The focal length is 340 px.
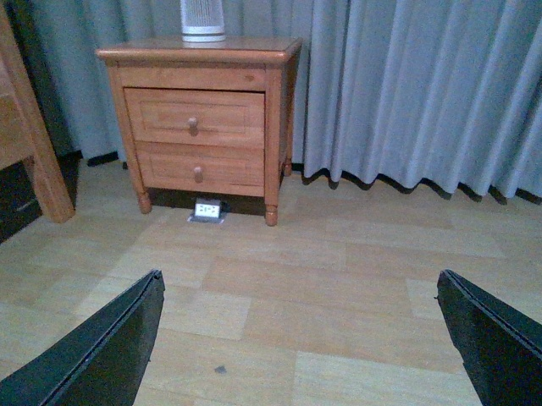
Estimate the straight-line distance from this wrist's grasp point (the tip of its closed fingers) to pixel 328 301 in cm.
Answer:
74.0

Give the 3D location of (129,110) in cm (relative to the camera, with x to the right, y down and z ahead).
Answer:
(-38.3, -26.3, 91.0)

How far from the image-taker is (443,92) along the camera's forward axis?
1.05 m

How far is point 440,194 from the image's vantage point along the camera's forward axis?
1219 mm

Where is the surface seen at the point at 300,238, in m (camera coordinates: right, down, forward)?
(0.087, 0.093, 1.010)

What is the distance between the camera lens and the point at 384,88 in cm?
104.5

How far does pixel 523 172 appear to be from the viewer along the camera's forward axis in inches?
43.48

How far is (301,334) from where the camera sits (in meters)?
0.72

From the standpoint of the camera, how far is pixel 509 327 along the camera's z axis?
0.244 feet

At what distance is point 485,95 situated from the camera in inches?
40.34

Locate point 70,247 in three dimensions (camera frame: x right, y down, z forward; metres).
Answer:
(-0.576, 0.116, 0.961)

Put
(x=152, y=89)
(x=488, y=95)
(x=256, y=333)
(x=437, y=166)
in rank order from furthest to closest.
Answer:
(x=437, y=166) → (x=488, y=95) → (x=152, y=89) → (x=256, y=333)

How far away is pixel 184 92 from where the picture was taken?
86.9 cm

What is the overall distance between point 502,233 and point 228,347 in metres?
0.89

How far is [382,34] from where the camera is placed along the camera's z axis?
0.99m

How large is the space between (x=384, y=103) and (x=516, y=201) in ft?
1.92

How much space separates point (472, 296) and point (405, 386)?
64.5 centimetres

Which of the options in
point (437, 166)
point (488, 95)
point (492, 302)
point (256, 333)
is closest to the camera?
point (492, 302)

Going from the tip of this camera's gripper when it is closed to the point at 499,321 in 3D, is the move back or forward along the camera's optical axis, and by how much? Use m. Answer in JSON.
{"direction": "back", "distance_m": 0.023}

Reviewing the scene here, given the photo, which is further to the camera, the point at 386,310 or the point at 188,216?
the point at 188,216

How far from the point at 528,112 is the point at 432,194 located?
372 millimetres

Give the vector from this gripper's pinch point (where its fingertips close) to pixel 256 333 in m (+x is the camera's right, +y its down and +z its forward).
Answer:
(-0.040, 0.247, 0.615)

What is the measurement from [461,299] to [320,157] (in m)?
1.19

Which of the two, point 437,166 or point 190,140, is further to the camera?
point 437,166

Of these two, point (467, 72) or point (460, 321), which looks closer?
point (460, 321)

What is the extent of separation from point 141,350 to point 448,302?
85mm

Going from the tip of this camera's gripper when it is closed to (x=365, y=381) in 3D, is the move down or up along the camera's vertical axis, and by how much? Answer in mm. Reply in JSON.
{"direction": "down", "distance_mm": 304}
